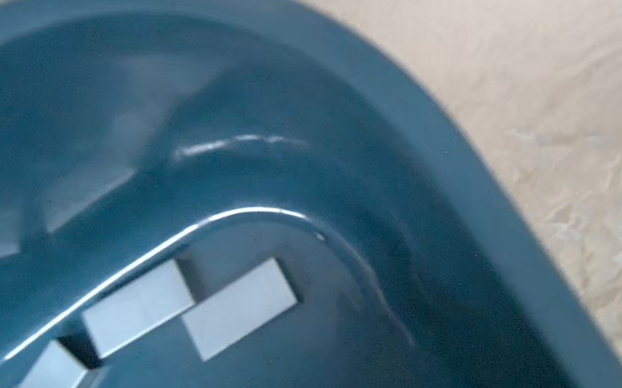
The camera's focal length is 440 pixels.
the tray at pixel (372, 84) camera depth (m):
0.05
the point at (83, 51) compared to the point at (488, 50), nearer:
point at (83, 51)
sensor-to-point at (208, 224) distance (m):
0.11
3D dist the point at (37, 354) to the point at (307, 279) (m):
0.07
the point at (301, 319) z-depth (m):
0.11
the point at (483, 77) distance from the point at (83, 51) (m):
0.09
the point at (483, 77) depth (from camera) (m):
0.12
